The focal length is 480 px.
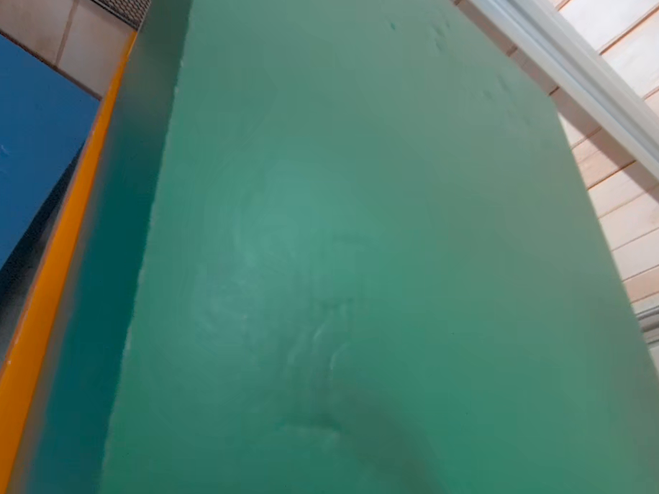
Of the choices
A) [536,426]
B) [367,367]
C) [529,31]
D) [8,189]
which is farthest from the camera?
[529,31]

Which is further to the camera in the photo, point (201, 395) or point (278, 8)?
point (278, 8)

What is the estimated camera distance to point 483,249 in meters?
0.172

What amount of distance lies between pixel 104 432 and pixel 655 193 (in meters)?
0.687

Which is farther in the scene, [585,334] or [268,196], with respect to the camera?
[585,334]

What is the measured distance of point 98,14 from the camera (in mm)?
433

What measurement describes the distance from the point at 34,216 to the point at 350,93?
281 mm

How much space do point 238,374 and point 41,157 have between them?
0.353 m

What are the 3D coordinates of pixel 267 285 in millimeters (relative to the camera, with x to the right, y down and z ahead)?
(-13, 8, 100)

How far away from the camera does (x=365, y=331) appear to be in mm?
113

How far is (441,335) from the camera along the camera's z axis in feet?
0.435

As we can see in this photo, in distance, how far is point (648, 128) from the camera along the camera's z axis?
492 mm

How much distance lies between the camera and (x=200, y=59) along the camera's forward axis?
0.120m

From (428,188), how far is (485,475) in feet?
0.275

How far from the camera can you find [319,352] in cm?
10.0

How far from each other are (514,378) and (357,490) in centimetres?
7.4

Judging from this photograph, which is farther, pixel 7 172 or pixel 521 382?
pixel 7 172

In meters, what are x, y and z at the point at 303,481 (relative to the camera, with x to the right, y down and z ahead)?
(-0.005, 0.039, 0.083)

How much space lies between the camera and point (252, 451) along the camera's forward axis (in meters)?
0.079

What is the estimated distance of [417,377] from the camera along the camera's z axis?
11.8 centimetres

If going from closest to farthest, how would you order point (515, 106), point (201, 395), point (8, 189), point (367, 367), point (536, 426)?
point (201, 395)
point (367, 367)
point (536, 426)
point (515, 106)
point (8, 189)

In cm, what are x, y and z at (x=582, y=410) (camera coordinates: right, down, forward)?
(7.8, 4.9, 16.4)

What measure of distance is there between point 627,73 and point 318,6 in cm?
44.4
